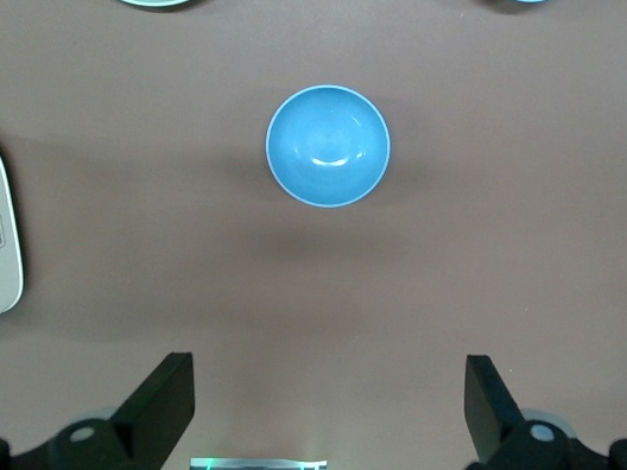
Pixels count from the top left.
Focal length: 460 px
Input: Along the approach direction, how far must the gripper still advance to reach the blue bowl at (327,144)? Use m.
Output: Something like 0.379 m.
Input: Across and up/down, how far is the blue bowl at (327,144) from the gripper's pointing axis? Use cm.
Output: Shift 3.0 cm left and 8.3 cm up.
